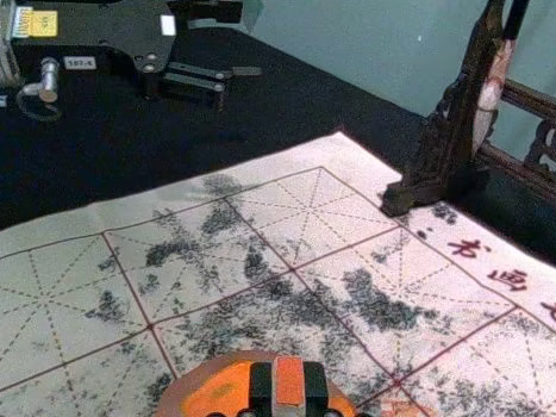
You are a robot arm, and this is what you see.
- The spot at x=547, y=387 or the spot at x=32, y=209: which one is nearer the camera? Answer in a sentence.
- Of the spot at x=547, y=387 and the spot at x=32, y=209, the lower depth value goes to the spot at x=547, y=387.
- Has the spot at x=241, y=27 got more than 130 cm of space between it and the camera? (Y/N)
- N
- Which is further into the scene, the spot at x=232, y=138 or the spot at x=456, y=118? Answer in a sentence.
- Of the spot at x=232, y=138 and the spot at x=456, y=118, the one with the larger depth is the spot at x=232, y=138.
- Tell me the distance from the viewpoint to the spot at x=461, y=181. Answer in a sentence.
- The camera sees the spot at x=461, y=181 at a depth of 38 cm.
